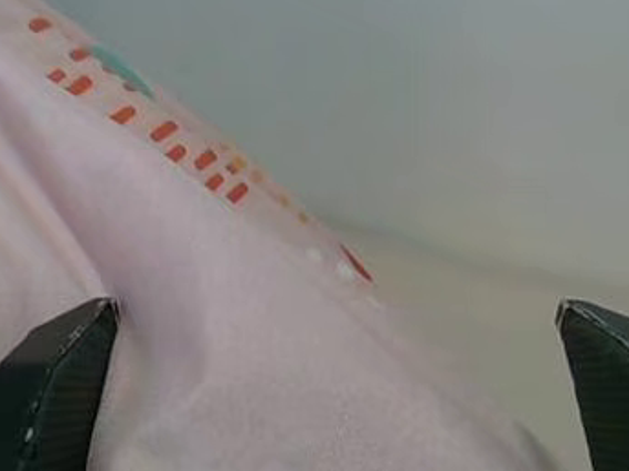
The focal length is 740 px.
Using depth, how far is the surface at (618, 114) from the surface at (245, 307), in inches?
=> 30.4 inches
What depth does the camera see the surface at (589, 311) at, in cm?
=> 10.1 centimeters
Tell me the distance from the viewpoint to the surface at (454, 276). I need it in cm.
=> 90.8 centimeters
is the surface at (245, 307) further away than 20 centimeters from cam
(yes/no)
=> No
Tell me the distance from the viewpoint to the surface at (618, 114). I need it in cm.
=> 79.3 centimeters
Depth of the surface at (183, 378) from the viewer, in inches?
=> 3.9 inches
